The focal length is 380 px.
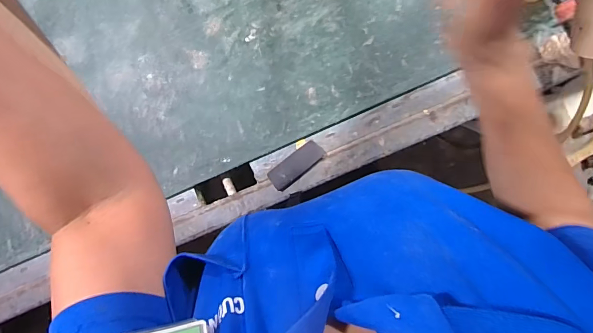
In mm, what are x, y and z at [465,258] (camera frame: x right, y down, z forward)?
(109, 59, 244)

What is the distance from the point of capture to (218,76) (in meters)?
0.655

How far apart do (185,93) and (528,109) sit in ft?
1.721

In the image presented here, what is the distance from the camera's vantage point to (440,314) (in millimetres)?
194

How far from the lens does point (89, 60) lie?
672 millimetres

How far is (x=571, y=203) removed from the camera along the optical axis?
339 mm

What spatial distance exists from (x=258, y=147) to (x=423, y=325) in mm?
493

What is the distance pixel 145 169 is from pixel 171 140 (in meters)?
0.383

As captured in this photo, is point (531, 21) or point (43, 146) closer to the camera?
point (43, 146)

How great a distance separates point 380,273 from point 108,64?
62.4 cm

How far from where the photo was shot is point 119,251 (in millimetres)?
259

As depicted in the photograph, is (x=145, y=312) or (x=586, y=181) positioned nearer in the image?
(x=145, y=312)

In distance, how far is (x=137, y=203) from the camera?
0.279 m

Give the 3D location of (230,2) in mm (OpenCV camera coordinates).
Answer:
(-113, -281, 649)

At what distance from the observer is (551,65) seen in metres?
0.611

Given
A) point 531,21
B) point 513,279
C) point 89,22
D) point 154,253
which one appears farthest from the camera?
point 89,22

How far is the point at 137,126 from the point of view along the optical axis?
0.670 m

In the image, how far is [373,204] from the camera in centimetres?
28.5

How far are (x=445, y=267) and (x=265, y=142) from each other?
1.486ft

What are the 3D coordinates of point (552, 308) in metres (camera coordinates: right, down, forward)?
(0.139, 0.077, 0.206)

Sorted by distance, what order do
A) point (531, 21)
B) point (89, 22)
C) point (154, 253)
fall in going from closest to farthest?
point (154, 253) → point (531, 21) → point (89, 22)

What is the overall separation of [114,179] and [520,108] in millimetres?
320

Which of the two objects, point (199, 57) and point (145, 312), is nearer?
point (145, 312)
